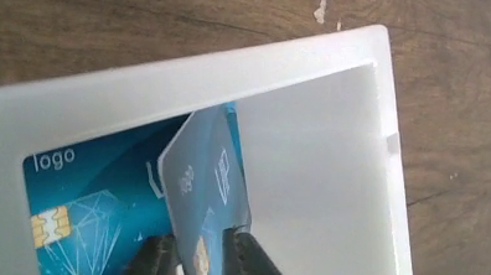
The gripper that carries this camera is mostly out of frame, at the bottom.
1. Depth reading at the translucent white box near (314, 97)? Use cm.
14.7 cm
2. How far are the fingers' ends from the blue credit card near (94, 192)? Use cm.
5.0 cm
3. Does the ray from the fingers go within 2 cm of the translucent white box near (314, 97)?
Nope
